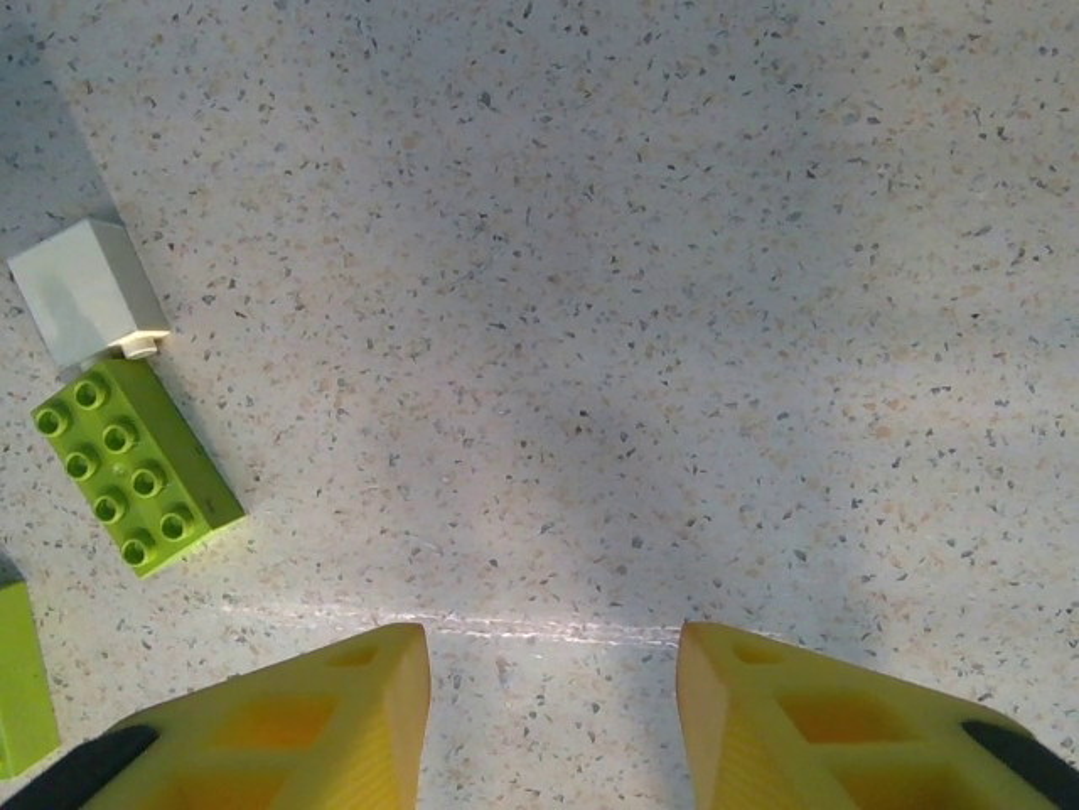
Is the strip of image to the left of the green lego at (152, 485) wider than the strip to its right?
no
The green lego at (152, 485) would fall on which page of a book spread, left or right, if the image is printed mirrored?
right
Would the white lego at (85, 286) mostly fit inside a crop of the image's left half?
yes
